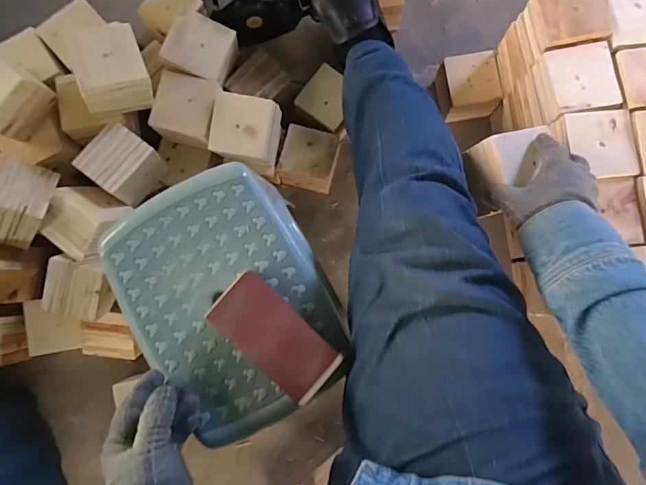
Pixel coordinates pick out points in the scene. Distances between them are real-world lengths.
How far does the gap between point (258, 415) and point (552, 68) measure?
1.984 ft

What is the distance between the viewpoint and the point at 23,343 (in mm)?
809

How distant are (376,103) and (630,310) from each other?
16.42 inches

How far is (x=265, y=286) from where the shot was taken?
1.599 ft

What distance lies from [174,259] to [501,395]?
15.39 inches

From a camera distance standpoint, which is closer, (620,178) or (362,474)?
(362,474)

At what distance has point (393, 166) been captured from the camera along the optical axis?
20.71 inches

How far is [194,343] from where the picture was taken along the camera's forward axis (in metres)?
0.517

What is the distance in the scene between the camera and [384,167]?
0.536m

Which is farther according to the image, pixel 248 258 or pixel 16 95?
pixel 16 95

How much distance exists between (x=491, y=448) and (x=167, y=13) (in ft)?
2.887

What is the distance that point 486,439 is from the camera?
375 mm

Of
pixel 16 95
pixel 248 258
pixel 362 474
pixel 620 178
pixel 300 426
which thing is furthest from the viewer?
pixel 300 426

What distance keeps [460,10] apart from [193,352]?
82.9 centimetres

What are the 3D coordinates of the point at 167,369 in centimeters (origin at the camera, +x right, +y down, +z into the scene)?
(-18.4, 15.0, 51.3)

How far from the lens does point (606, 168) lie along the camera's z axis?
0.577m

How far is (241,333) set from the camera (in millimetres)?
479

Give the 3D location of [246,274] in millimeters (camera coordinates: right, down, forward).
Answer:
(-87, 36, 489)

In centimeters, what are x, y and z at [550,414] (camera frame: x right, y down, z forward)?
(21.3, 16.1, 40.0)

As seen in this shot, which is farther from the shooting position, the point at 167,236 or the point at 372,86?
the point at 372,86

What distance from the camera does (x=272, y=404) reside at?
0.502m

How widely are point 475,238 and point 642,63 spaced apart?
0.397 metres

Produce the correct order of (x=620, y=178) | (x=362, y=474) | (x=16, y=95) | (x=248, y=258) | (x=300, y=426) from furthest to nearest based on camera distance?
(x=300, y=426) > (x=16, y=95) > (x=620, y=178) > (x=248, y=258) > (x=362, y=474)
